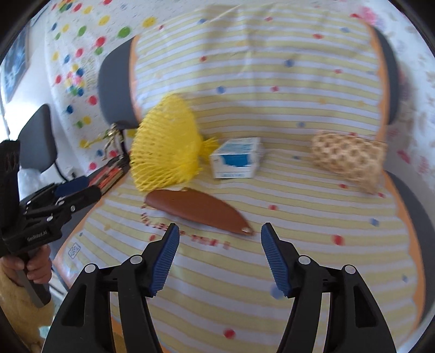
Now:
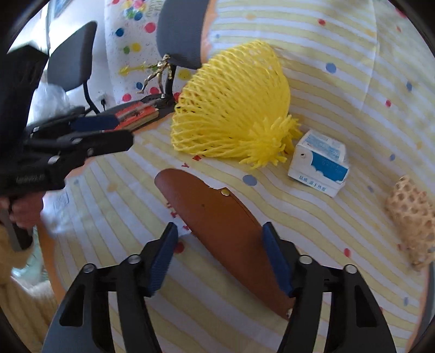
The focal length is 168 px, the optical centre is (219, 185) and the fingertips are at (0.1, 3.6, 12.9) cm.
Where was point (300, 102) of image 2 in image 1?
[211, 124]
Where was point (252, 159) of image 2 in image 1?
[182, 178]
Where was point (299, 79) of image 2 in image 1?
[203, 109]
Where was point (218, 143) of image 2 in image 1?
[162, 176]
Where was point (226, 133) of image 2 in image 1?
[165, 168]
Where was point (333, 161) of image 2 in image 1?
[240, 154]
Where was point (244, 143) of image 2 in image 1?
[174, 170]
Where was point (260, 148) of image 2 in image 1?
[183, 169]
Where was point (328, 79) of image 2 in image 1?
[221, 98]
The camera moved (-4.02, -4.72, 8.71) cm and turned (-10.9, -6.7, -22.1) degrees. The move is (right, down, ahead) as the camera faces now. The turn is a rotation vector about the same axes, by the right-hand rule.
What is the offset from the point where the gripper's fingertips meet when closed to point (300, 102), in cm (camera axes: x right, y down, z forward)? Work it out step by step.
Match in image 1: (211, 124)
Lens distortion: too large to triangulate
Depth by eye ≈ 20.5 cm
Right of the camera ≈ 11.9 cm
Down from the camera ≈ -12.3 cm
Offset = (right, down, depth) − fingertips = (11.9, -12.3, 20.5) − (0.1, 3.6, 12.9) = (11.8, -15.9, 7.6) cm
If I closed now, would that point be between the fingertips? no
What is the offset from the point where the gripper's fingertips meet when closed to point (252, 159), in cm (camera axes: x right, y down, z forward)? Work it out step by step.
Match in image 1: (182, 178)
Lens distortion: small
Without the rotation = (182, 178) rotated by (10.9, 6.7, 22.1) degrees = (212, 136)
Parallax in x = 212 − 252 = -40 px
Pixels from centre = 212 − 219 = -7 px
Depth = (focal length × move right − pixels from centre × move ahead) / parallax = (168 × (-4.02) − (-7) × 8.71) / (-40) = (-675.36 − (-60.97)) / (-40) = -614.39 / (-40) = 15.4 cm
Right of the camera = (x − centre x) × depth / focal length = (252 − 219) × 15.4 / 168 = 3.0 cm
Down from the camera = (y − centre y) × depth / focal length = (159 − 185) × 15.4 / 168 = -2.4 cm
Offset = (right, down, depth) − fingertips = (3.0, -2.4, 15.4) − (0.1, 3.6, 12.9) = (2.9, -6.0, 2.5) cm
If I closed now, would that point be between the fingertips? no
